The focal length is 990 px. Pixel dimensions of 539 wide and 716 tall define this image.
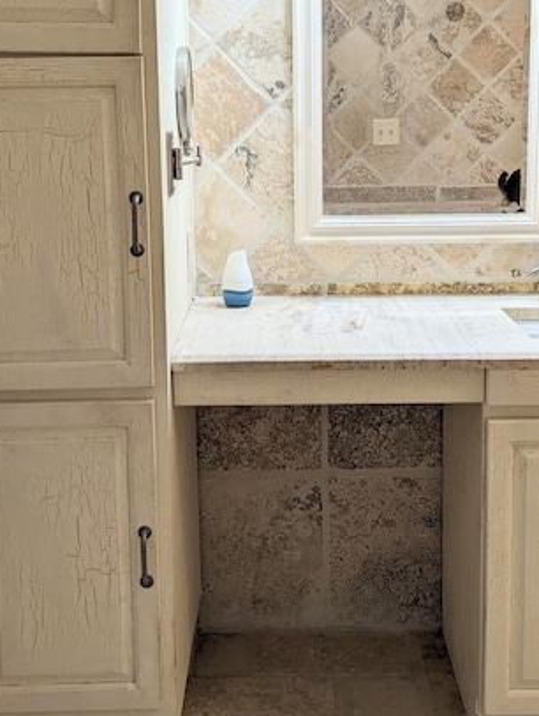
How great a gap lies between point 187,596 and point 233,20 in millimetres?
1403

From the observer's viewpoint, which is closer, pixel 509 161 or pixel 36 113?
pixel 36 113

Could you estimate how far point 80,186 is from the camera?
186 centimetres

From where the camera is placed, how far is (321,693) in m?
2.45

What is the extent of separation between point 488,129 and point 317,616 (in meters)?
1.36

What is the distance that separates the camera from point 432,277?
2554 mm

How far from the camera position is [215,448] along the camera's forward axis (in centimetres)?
263

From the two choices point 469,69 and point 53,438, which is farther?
point 469,69

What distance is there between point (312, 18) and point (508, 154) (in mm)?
603

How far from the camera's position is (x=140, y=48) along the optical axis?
5.97 ft

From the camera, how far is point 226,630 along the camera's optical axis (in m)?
2.73

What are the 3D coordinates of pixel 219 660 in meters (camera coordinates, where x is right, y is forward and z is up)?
(-0.12, 2.60, -0.75)

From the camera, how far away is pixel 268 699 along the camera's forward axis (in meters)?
2.43

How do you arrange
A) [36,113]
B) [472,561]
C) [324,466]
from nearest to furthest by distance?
1. [36,113]
2. [472,561]
3. [324,466]

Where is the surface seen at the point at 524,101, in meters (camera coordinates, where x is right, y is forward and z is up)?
(0.64, 2.43, 0.65)

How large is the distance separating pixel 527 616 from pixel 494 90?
1.24 metres

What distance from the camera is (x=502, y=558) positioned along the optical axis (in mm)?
2095

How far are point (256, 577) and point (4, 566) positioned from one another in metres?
0.85

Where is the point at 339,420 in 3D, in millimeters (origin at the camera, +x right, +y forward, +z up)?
(182, 2611, -158)

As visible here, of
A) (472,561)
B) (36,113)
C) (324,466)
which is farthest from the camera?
(324,466)

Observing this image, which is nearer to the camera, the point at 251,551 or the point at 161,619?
the point at 161,619

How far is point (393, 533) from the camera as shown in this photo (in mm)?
2677

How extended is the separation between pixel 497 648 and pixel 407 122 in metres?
1.24
